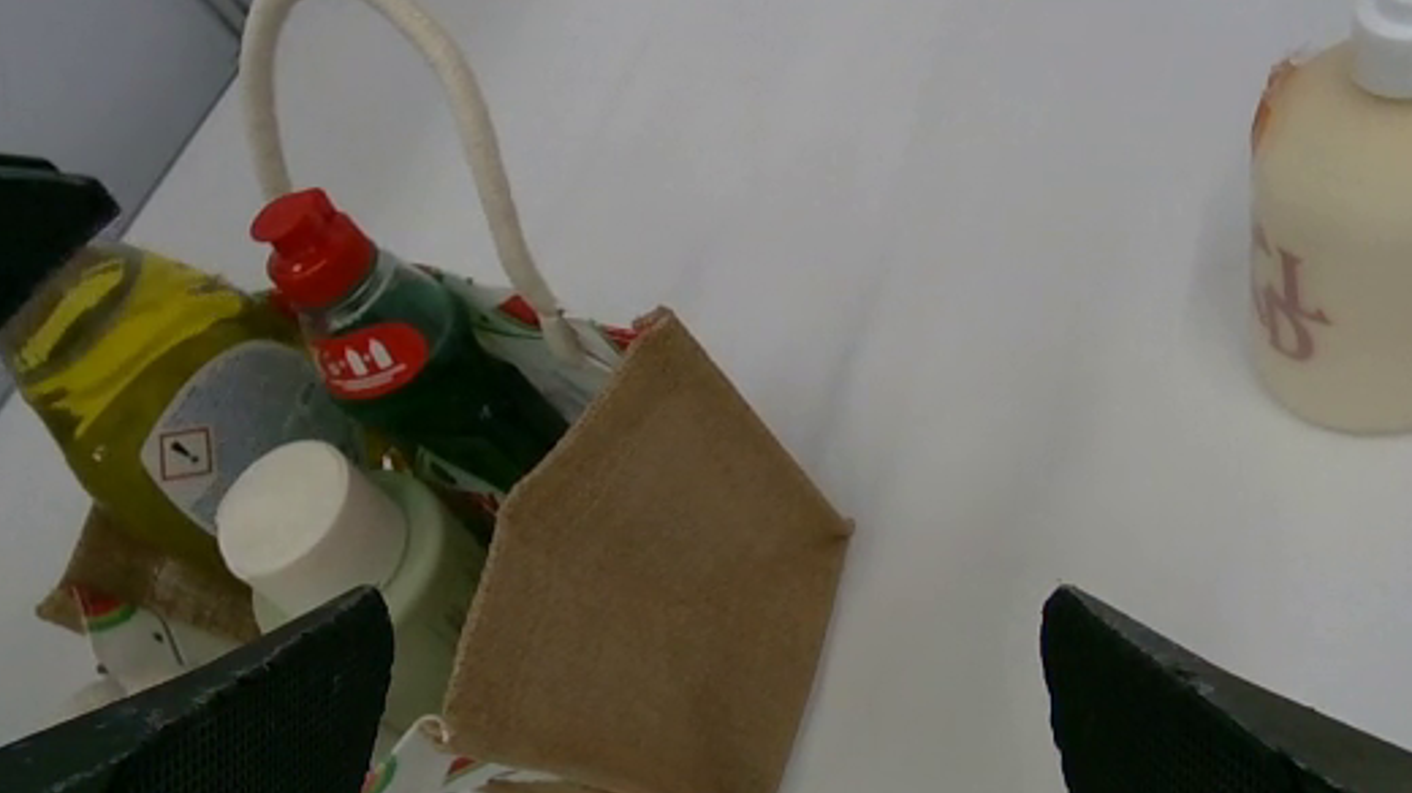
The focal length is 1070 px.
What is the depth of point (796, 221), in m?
0.53
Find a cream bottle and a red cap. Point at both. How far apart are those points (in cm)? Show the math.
Cream bottle: pixel (1410, 148), depth ≈ 27.3 cm
Red cap: pixel (319, 259), depth ≈ 31.3 cm
Difference across the image ≈ 29.9 cm
Depth difference = 31.3 - 27.3 = 4.0 cm
Straight-line distance = √(difference across the image² + depth difference²) = √(29.9² + 4.0²) = 30.2 cm
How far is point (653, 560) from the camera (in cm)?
32.2
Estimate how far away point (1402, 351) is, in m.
0.32
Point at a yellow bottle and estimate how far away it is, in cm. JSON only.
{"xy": [161, 378], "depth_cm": 32.8}
